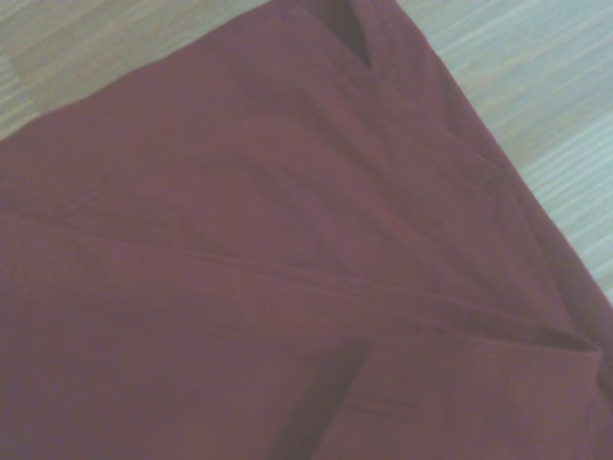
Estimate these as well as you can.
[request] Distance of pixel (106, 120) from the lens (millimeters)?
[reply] 187 millimeters
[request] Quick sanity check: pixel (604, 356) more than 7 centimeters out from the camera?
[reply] Yes
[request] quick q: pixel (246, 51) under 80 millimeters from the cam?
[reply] No
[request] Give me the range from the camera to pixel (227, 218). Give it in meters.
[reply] 0.182 meters
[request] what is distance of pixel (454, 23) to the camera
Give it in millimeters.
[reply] 186 millimeters
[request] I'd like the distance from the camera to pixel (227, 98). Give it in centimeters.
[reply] 18.6 centimeters
